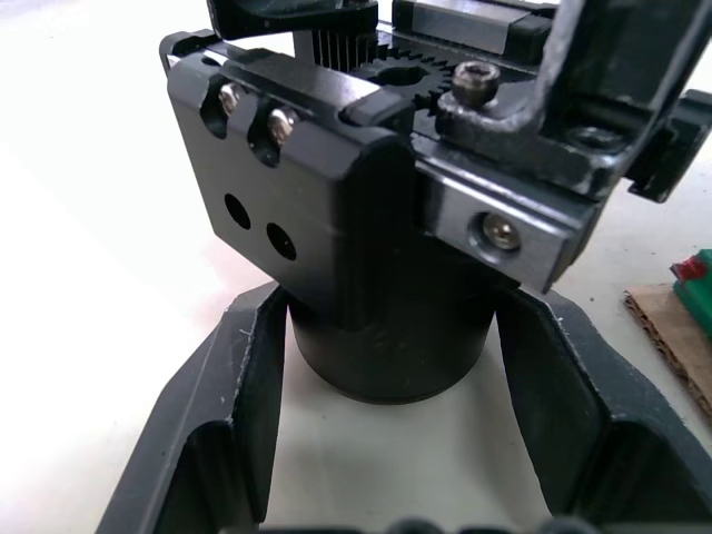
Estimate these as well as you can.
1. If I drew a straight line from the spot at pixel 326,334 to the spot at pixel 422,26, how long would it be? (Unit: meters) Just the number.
0.055
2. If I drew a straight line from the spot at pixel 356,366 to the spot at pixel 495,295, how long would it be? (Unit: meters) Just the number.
0.028
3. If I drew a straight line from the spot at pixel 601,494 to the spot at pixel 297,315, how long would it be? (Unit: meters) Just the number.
0.055
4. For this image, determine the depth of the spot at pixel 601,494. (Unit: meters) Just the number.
0.061
